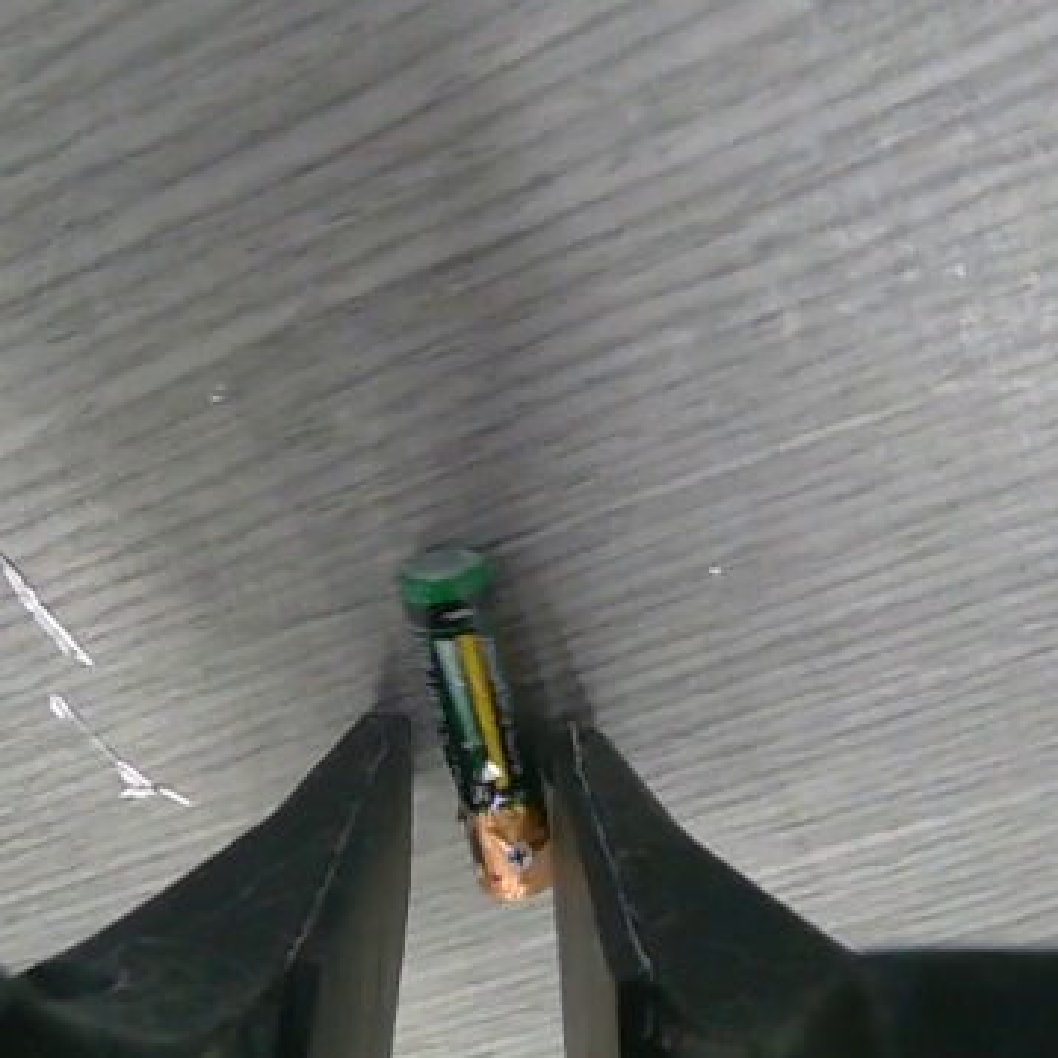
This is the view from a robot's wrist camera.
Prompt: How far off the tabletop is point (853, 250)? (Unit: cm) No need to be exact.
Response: about 0 cm

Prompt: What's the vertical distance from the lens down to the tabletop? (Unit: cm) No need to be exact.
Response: about 13 cm

